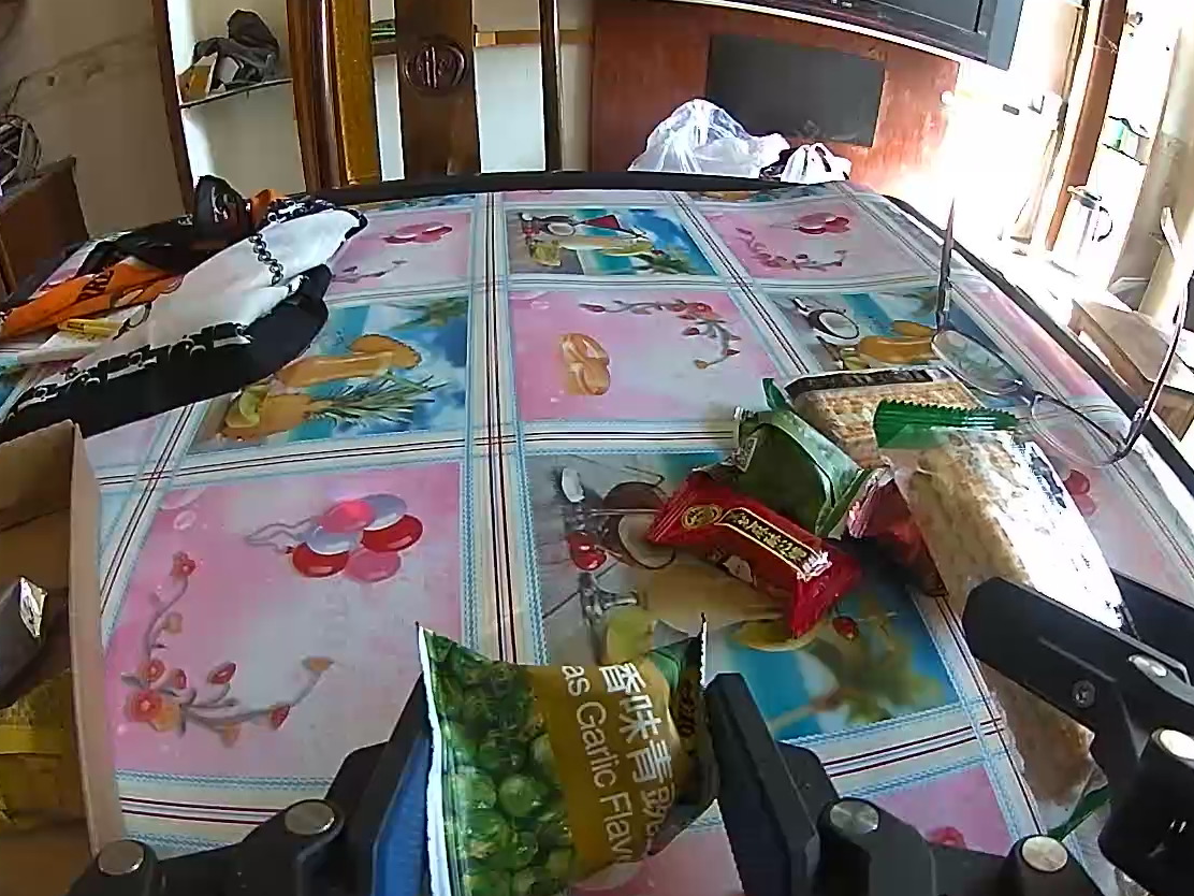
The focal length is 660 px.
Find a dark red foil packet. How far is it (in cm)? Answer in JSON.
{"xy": [707, 518], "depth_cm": 21.5}
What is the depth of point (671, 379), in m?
0.294
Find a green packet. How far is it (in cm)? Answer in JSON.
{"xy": [558, 770], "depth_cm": 10.1}
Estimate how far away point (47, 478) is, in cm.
20.6
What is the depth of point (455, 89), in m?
0.844
